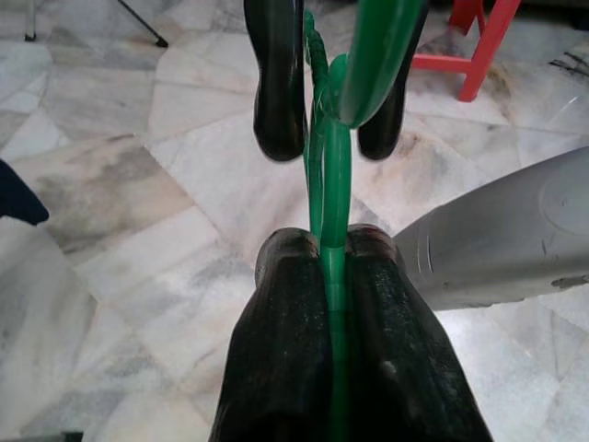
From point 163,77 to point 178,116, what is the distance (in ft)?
0.531

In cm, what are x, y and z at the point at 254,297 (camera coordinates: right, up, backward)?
(-0.8, -1.4, -6.7)

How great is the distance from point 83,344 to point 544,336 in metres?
1.010

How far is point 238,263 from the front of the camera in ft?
2.857

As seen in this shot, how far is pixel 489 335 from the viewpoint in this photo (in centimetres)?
82.1

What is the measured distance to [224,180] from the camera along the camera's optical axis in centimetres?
96.2

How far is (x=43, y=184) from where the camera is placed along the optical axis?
0.946m

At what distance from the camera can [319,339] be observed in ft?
0.191

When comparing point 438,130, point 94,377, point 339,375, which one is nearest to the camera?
point 339,375

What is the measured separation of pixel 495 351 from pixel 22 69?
1492mm

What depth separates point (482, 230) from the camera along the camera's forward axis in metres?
0.242

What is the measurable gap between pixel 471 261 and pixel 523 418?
71.3cm

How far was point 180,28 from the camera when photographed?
1.200 meters

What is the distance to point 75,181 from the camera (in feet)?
3.123

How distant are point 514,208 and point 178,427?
748mm

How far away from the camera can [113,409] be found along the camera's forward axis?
739 mm

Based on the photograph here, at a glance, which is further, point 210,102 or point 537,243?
point 210,102

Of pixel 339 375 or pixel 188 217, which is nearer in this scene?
pixel 339 375

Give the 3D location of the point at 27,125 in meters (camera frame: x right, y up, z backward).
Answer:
(-0.754, 0.267, -1.020)

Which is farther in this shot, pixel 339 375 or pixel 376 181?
pixel 376 181

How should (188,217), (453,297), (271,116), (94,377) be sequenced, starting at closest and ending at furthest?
(271,116) → (453,297) → (94,377) → (188,217)

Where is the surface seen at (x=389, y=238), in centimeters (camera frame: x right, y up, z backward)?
(2.1, -0.4, -8.7)

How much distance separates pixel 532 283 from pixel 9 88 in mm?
1369
